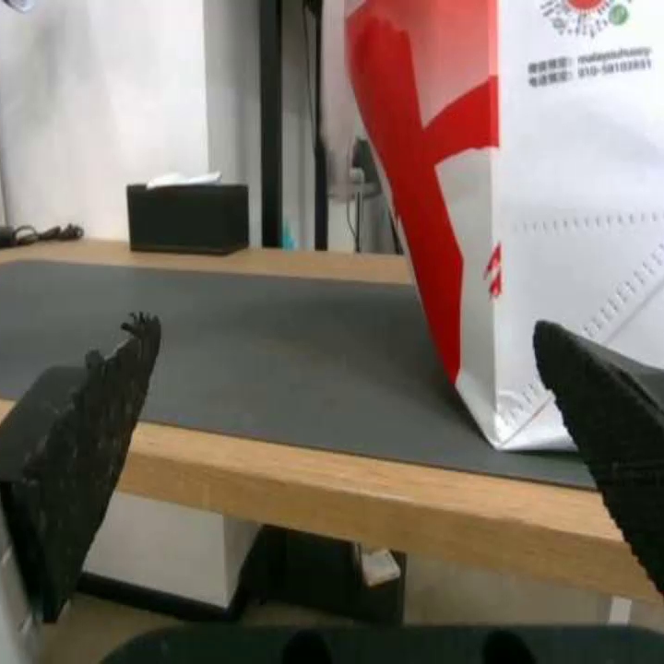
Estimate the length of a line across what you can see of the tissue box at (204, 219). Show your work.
Physical size ≈ 22.7 cm
Opposite edges: (128, 219), (248, 219)
Apparent size = 248 - 128 = 120 px
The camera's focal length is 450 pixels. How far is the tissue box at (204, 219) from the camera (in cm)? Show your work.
Distance = focal length · physical size / apparent size = 450 · 22.7 / 120 = 85.1 cm
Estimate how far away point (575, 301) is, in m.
0.247
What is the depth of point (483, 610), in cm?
120.0
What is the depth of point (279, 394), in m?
0.335
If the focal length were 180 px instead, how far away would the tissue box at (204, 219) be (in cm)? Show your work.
Distance = focal length · physical size / apparent size = 180 · 22.7 / 120 = 34.0 cm
